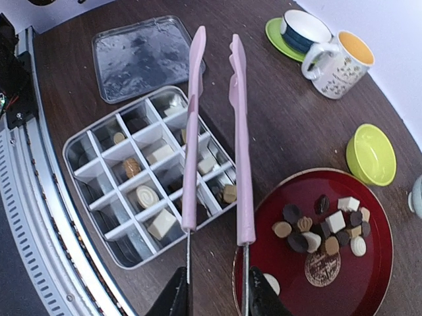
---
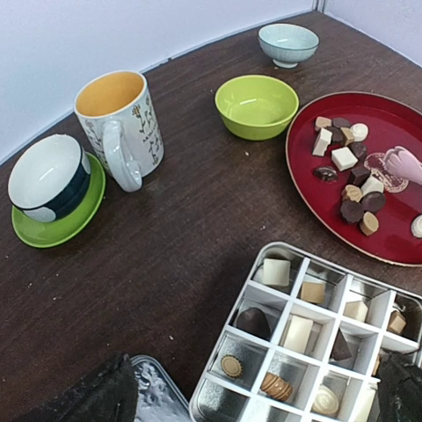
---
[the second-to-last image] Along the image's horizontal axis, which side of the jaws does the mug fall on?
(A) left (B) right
(B) right
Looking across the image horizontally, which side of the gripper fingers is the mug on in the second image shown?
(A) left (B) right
(A) left
